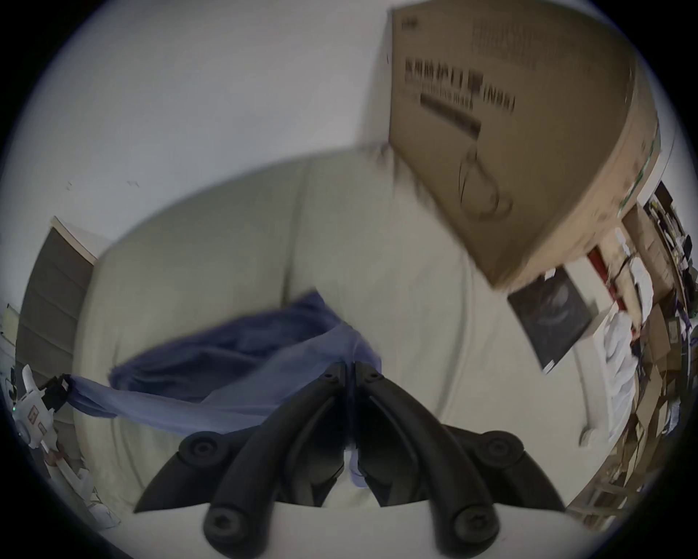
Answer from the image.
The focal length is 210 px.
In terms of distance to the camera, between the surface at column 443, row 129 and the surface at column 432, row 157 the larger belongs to the surface at column 432, row 157.
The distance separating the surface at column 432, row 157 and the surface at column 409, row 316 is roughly 14.2 inches.
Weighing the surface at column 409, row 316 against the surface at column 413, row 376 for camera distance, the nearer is the surface at column 413, row 376.
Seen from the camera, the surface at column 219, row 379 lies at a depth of 9.6 inches.
